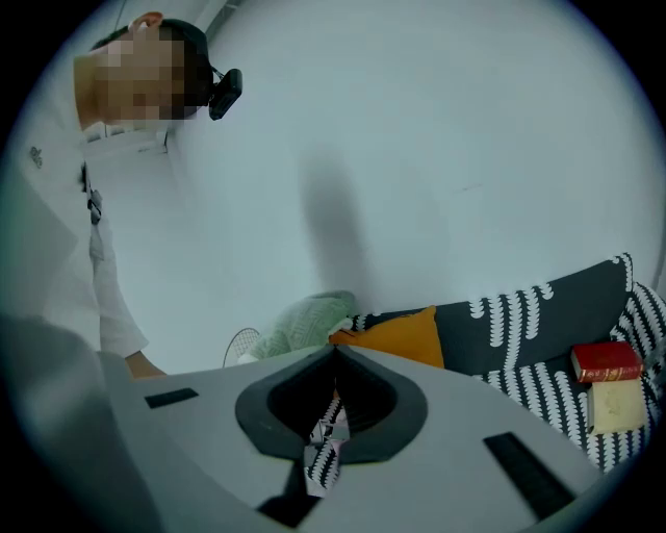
the point at <291, 337>/the point at <431, 196> closer to camera ... the point at <431, 196>
the point at <266, 157> depth estimate ... 58.0 cm
camera depth of the point at <399, 323> ... 47.2 cm
distance camera to the point at <420, 274> ... 50.7 cm
depth at the point at <436, 265> ... 46.7 cm
the point at <200, 212> distance from viewpoint ... 106.3 cm
